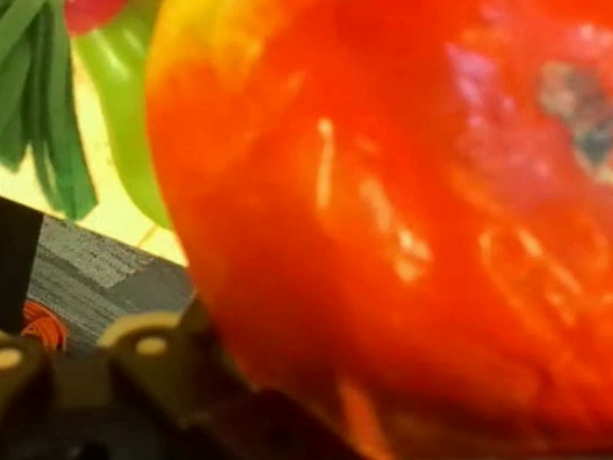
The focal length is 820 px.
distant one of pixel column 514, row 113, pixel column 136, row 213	pixel column 136, row 213
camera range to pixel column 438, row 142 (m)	0.094
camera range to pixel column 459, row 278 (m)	0.094
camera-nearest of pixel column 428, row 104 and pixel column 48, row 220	pixel column 428, row 104
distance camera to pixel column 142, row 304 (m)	1.739
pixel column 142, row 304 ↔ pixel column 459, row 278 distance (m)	1.693
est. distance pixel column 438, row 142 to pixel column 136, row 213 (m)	0.280
